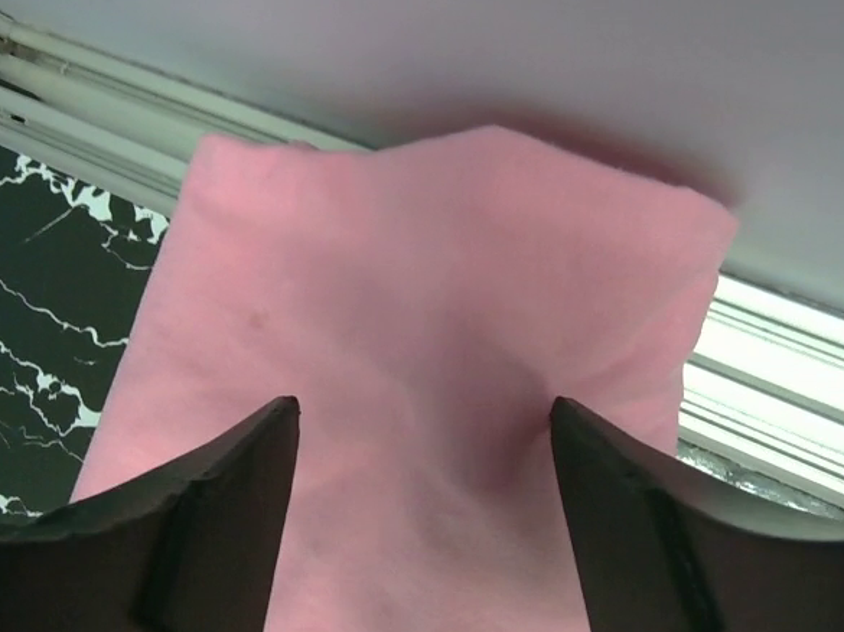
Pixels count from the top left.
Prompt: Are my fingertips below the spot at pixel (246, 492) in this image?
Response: no

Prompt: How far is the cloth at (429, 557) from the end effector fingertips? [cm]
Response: 5.6

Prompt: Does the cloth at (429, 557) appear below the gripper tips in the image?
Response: yes

